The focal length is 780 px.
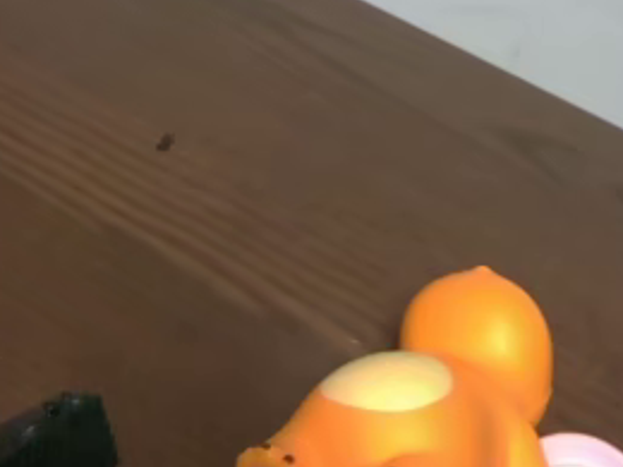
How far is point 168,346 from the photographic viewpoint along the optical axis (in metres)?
0.318

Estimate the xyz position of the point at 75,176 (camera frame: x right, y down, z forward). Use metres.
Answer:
(-0.104, -0.027, 0.378)

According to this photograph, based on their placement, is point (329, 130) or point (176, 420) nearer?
point (176, 420)

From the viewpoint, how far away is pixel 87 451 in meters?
0.103

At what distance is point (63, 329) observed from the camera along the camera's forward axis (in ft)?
1.023

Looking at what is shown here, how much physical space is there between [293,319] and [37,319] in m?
0.097

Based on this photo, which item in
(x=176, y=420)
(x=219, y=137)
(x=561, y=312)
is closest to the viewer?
(x=176, y=420)

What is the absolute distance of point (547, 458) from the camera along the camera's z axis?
0.845 ft

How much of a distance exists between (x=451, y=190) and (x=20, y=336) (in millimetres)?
242

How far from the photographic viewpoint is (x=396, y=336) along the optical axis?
0.352m

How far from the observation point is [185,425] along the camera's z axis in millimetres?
293

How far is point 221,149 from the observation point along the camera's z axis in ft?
1.384

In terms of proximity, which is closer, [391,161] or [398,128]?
[391,161]

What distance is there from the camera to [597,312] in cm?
40.3

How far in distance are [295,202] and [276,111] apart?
0.083m

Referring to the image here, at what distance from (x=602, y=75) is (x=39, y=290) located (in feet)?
1.421

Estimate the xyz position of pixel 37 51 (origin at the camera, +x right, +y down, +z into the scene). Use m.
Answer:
(-0.144, -0.099, 0.445)

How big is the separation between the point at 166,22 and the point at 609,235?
309mm

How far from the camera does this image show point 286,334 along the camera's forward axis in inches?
13.30

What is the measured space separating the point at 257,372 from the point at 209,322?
0.030m

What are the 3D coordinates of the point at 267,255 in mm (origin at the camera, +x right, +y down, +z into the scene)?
(-18, 9, 371)

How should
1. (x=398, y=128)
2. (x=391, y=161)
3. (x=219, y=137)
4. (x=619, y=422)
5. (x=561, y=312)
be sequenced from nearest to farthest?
1. (x=619, y=422)
2. (x=561, y=312)
3. (x=219, y=137)
4. (x=391, y=161)
5. (x=398, y=128)

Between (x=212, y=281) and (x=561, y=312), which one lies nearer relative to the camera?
(x=212, y=281)
